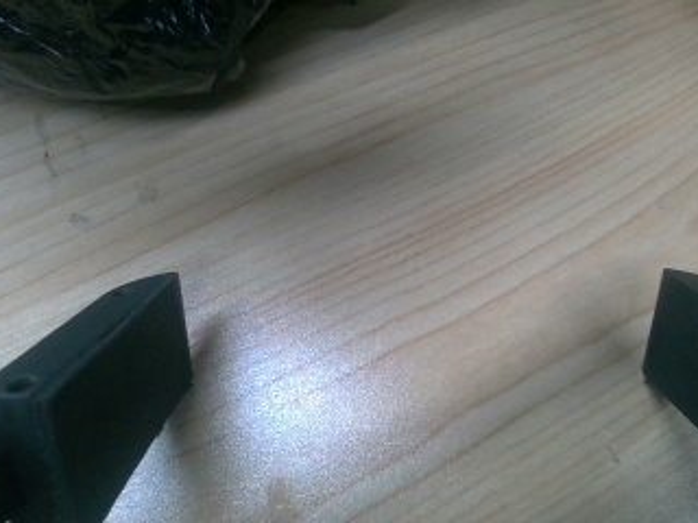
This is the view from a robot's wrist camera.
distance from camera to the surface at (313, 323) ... 4 inches
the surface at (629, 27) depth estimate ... 6 inches
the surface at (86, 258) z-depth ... 4 inches
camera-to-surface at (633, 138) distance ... 5 inches
